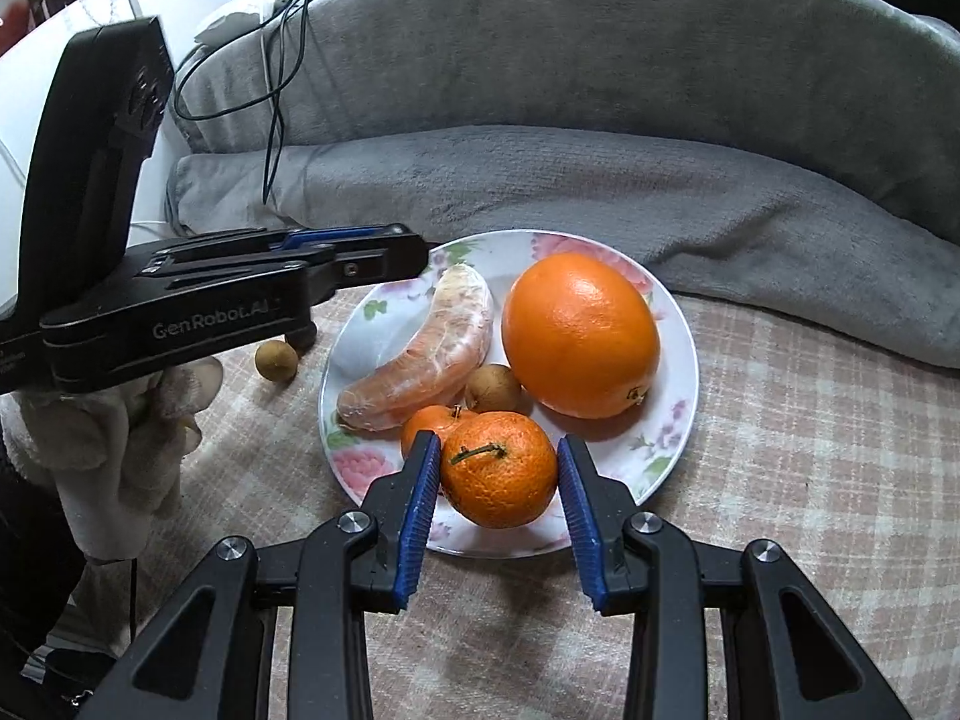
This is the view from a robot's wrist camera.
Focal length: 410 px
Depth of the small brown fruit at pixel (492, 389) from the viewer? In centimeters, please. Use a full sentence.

In camera coordinates, the small brown fruit at pixel (492, 389) has a depth of 18.2 cm.

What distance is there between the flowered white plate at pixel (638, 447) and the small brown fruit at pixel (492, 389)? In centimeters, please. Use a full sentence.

The segment joining the flowered white plate at pixel (638, 447) and the small brown fruit at pixel (492, 389) has a length of 6.8 cm.

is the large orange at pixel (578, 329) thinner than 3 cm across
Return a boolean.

False

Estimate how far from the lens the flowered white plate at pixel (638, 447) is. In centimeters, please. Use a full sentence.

The flowered white plate at pixel (638, 447) appears at a camera distance of 15.9 cm.

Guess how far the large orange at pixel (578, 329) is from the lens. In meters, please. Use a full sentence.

The camera is separated from the large orange at pixel (578, 329) by 0.153 m.

